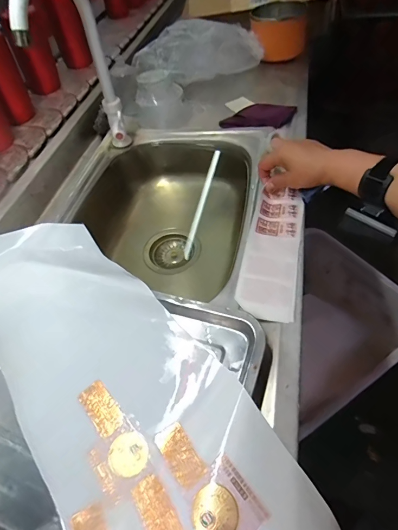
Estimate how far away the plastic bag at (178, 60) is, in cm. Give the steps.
Edge pixels: (118, 94), (254, 33)
True size ≈ 33.8 cm
Size in pixels = √((254 − 118)² + (94 − 33)²) = 149 px
Focal length ≈ 360 px
Distance from the camera = focal length × true size / size in pixels = 360 × 33.8 / 149 = 81.7 cm
